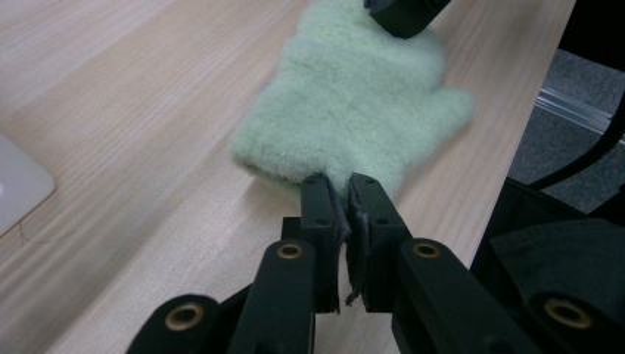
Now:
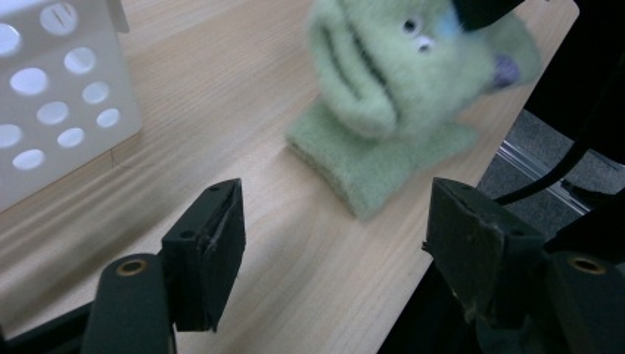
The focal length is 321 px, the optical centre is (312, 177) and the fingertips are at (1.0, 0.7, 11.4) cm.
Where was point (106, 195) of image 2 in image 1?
[15, 286]
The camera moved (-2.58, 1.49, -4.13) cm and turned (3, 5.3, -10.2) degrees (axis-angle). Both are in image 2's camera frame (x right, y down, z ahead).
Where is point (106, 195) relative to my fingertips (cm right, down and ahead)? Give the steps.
In image 1: (15, 286)
Lens distortion: small
Without the rotation = (15, 286) rotated by (-3, -5.3, 10.2) degrees = (-70, 253)
Shift in x = -70 - 106 = -176 px
Pixels from centre = -70 - 312 = -382 px
Depth = (focal length * move right - pixels from centre * move ahead) / shift = (321 * (-2.58) - (-382) * (-4.13)) / (-176) = (-828.18 - 1577.66) / (-176) = -2405.84 / (-176) = 13.7 cm
Right of the camera = (x - centre x) * depth / focal length = (106 - 312) * 13.7 / 321 = -8.8 cm
Down from the camera = (y - centre y) * depth / focal length = (195 - 177) * 13.7 / 321 = 0.8 cm
Offset = (right, down, depth) - fingertips = (-8.8, 0.8, 13.7) - (1.0, 0.7, 11.4) = (-9.8, 0.1, 2.3) cm
Would the fingertips close on that exact spot? no
